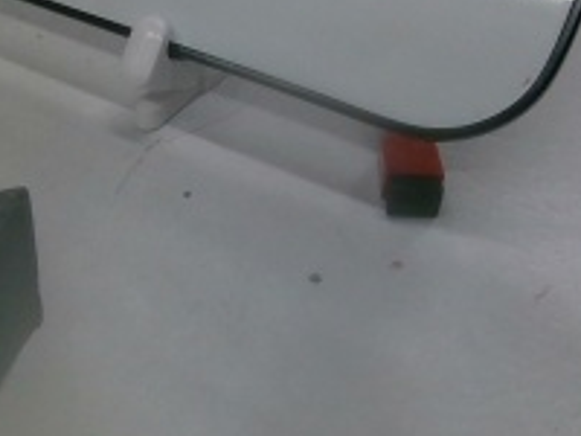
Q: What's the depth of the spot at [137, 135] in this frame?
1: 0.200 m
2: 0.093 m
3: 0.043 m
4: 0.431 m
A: 1
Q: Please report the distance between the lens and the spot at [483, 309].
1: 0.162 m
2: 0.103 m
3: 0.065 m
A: 1
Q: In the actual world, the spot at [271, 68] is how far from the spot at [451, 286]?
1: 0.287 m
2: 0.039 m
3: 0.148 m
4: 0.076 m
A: 4
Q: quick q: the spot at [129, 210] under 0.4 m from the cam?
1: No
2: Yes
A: 2
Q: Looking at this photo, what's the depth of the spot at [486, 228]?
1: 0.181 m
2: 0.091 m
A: 1
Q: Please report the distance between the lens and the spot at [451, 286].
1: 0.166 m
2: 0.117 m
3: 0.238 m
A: 1
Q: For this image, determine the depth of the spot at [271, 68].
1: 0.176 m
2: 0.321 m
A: 1
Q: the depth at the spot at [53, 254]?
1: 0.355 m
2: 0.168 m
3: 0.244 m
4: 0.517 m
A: 2
